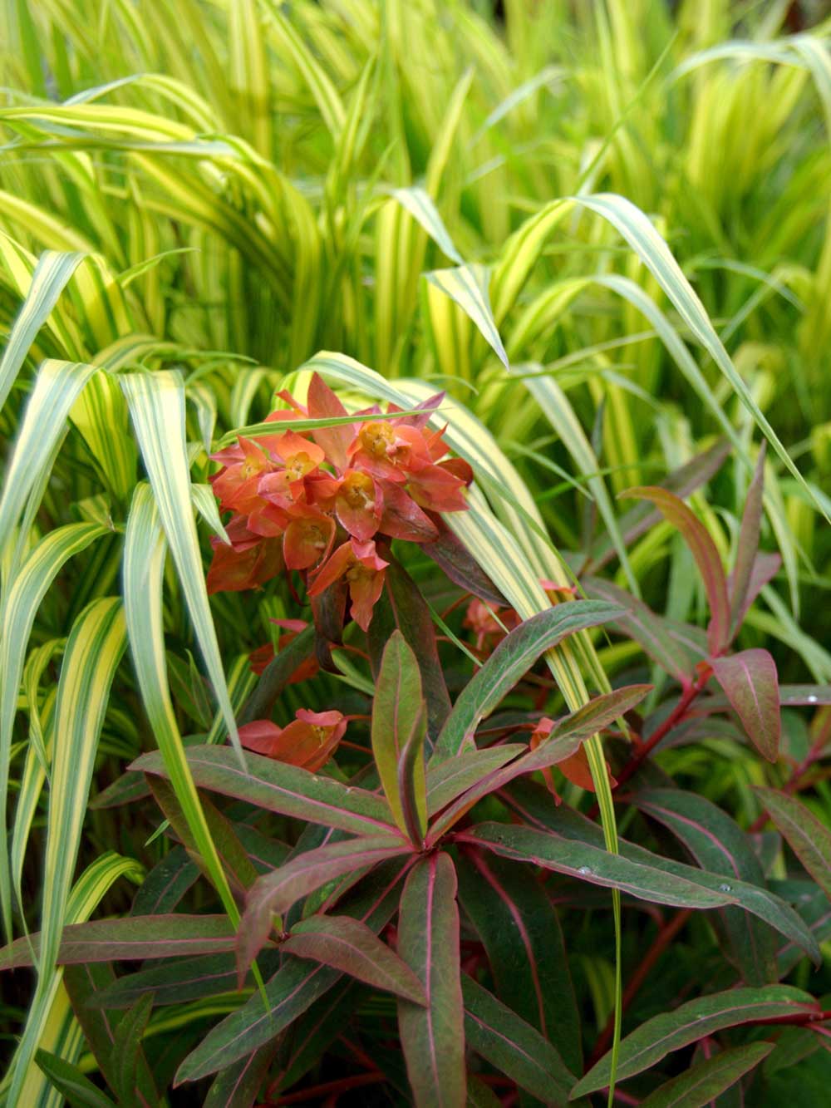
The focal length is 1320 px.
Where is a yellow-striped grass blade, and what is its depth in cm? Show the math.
Pixel: (154, 672)
Edge pixels: (138, 485), (234, 924)
Span in pixels = √((234 - 138)² + (924 - 485)²) = 449 px
Physical span ≈ 12.0 cm
Distance from the camera = focal length · physical span / span in pixels = 1320 · 12.0 / 449 = 35.3 cm
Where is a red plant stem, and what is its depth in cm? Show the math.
Pixel: (660, 731)
Edge pixels: (590, 818), (711, 667)
Span in pixels = √((711 - 590)² + (818 - 667)²) = 193 px
Physical span ≈ 6.5 cm
Distance from the camera = focal length · physical span / span in pixels = 1320 · 6.5 / 193 = 44.5 cm
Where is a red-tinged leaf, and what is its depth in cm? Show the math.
Pixel: (593, 865)
Edge pixels: (458, 832), (735, 903)
Span in pixels = √((735 - 458)² + (903 - 832)²) = 286 px
Physical span ≈ 7.8 cm
Distance from the camera = focal length · physical span / span in pixels = 1320 · 7.8 / 286 = 36.0 cm
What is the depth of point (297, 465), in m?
0.387
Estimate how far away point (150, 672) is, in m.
0.349
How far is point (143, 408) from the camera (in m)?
0.403
